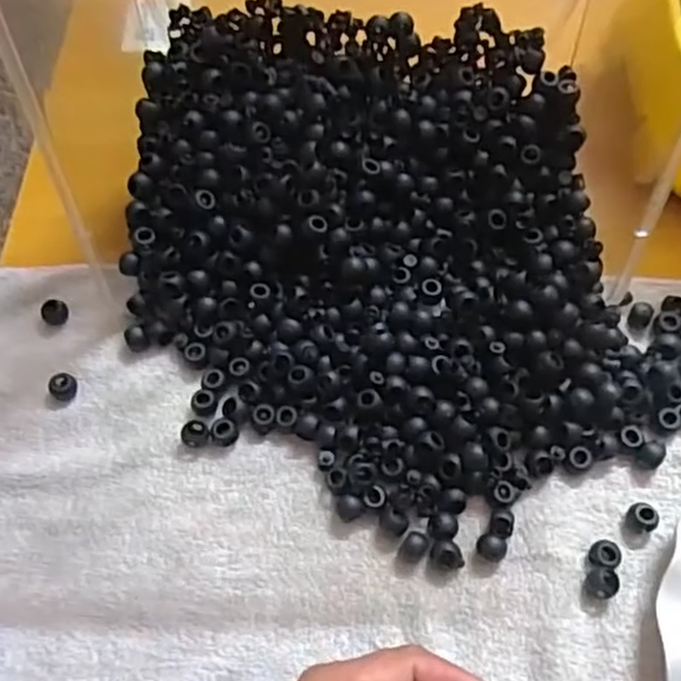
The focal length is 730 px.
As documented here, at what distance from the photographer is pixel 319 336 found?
0.41 meters

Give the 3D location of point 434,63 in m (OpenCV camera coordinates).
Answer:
(0.057, -0.169, 0.449)

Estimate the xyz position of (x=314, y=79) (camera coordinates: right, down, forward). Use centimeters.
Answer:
(-1.5, -15.3, 43.3)

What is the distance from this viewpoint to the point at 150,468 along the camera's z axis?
1.318 ft

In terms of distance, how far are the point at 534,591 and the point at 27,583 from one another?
0.865ft

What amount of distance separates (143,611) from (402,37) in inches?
14.00

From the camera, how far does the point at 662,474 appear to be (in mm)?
396

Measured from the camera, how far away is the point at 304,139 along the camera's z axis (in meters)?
0.43

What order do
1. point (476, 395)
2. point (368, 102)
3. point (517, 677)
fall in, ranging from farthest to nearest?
point (368, 102) > point (476, 395) > point (517, 677)

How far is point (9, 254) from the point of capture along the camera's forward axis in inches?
18.76

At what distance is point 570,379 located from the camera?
1.308 feet

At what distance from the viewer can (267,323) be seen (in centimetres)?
42.2

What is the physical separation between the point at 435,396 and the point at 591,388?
83 millimetres

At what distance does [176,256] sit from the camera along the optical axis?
1.396 ft

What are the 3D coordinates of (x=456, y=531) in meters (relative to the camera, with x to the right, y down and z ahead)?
(0.061, 0.100, 0.380)

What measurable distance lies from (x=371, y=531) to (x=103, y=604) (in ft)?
0.47

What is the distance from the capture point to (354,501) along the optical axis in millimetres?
381

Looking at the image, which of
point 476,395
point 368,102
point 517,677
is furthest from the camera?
point 368,102

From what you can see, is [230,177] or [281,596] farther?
[230,177]

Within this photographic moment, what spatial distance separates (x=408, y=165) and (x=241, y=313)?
0.442 ft

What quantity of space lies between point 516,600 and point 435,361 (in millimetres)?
131

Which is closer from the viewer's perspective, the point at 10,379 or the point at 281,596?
the point at 281,596

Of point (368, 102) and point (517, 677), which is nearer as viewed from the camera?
point (517, 677)
